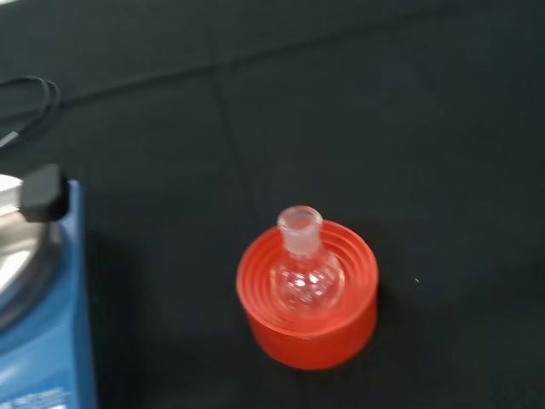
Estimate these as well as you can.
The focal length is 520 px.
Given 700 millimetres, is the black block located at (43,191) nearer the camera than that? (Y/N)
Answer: Y
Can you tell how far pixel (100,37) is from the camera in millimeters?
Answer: 713 millimetres
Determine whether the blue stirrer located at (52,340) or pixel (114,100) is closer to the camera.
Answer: the blue stirrer located at (52,340)
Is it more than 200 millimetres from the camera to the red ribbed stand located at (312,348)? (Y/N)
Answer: Y
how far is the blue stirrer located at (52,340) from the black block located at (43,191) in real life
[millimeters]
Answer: 97 millimetres
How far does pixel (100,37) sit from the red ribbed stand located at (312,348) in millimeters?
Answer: 558 millimetres
